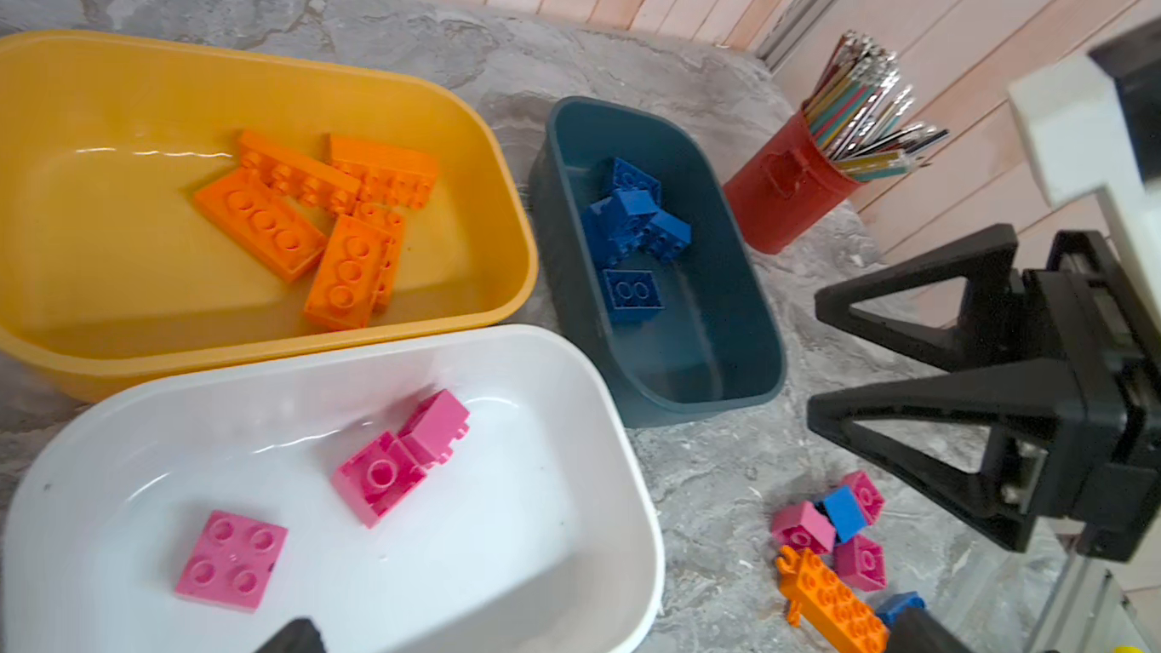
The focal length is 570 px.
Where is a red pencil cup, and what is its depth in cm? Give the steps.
Location: (787, 186)
Edge pixels: (755, 155), (812, 223)
Size in the image = √((812 - 755)² + (223 - 155)²) = 89 px
Physical size ≈ 8.5 cm
Depth = focal length × physical size / size in the image = 570 × 8.5 / 89 = 54.4 cm
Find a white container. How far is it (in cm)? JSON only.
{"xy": [476, 604], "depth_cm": 30.0}
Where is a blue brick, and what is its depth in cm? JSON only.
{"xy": [838, 505], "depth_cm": 44.1}
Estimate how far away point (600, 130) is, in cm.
47.2
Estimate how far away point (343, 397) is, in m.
0.287
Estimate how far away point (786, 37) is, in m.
0.838
